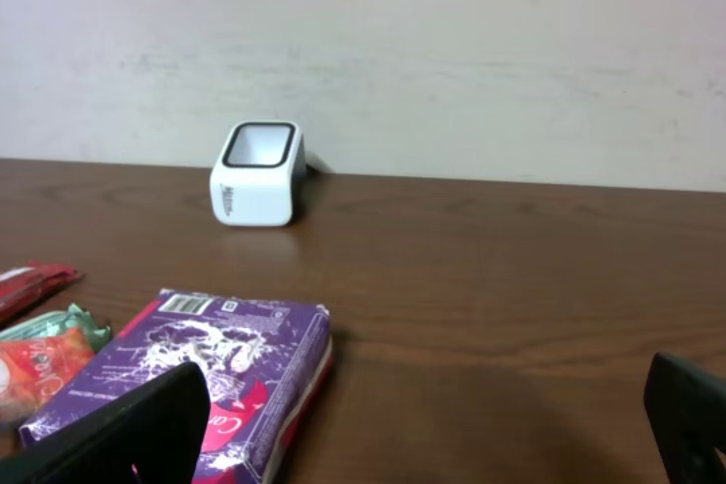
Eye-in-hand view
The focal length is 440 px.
Depth estimate for the teal packet at (x=50, y=324), please.

300 mm

Depth estimate for the purple box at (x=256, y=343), please.

253 mm

Depth estimate for the orange packet at (x=35, y=363), please.

251 mm

Would a move to the left bring the gripper in line with the orange packet at (x=35, y=363)?

yep

